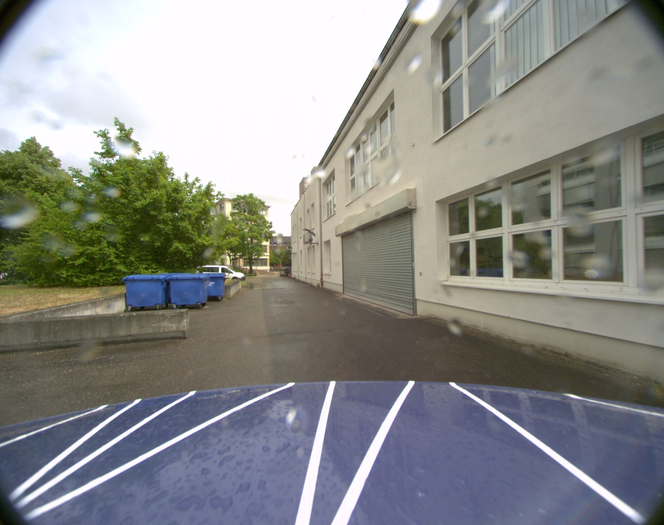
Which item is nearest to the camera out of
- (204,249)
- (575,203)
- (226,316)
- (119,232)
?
(575,203)

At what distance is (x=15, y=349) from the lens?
12.7 ft

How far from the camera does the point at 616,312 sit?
291cm

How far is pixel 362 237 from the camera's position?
1031cm

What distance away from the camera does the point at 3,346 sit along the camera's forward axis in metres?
3.82

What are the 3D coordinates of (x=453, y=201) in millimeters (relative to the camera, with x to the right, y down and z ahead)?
(2838, -1503, 5521)

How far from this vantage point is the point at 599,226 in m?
3.30

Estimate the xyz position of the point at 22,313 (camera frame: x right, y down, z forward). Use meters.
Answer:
(-7.67, 1.20, 5.75)

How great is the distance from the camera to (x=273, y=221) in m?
44.1

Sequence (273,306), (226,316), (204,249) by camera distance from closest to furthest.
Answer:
(226,316) → (273,306) → (204,249)

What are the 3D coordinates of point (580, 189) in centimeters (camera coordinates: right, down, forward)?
(460, -140, 435)

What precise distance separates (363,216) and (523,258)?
5.49m

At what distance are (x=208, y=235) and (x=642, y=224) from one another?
1686 centimetres

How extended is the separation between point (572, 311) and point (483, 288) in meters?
1.72

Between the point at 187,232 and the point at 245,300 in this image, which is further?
the point at 187,232

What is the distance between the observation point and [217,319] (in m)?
7.59

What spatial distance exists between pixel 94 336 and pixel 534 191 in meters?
8.48

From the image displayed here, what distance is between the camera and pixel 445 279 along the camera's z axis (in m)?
6.08

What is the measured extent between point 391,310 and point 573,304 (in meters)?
4.96

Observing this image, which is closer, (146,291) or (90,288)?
(146,291)

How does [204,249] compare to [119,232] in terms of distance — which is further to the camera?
[204,249]

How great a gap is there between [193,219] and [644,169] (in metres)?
15.7

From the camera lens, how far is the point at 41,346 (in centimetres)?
396
